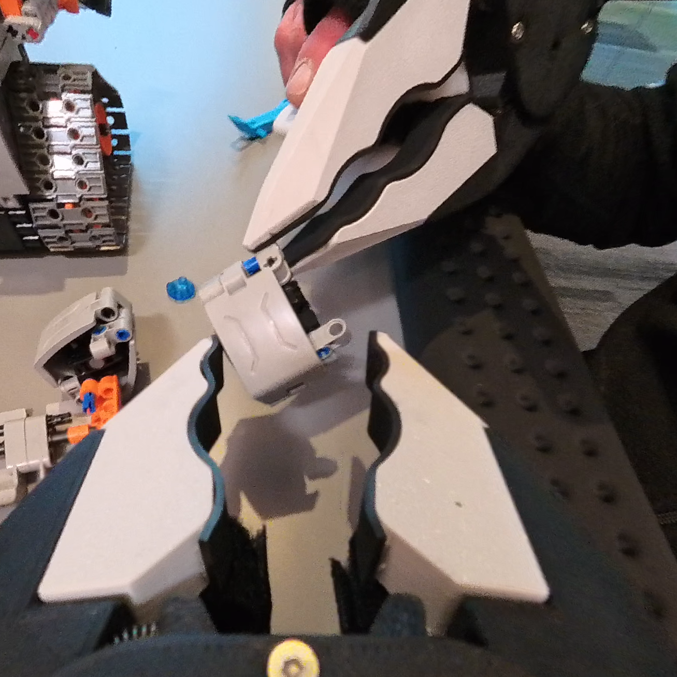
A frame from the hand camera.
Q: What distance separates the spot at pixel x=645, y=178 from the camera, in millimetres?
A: 355 millimetres, roughly.
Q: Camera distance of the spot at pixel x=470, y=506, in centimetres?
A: The camera is 7.4 centimetres from the spot at pixel x=470, y=506.
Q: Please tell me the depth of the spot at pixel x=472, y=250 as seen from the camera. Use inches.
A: The depth is 10.9 inches.
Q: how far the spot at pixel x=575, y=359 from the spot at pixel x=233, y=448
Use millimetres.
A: I get 187 millimetres.
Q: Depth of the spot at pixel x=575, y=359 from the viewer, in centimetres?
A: It's 23.9 centimetres away.
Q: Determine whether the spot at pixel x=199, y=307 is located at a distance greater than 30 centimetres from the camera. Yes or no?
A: no
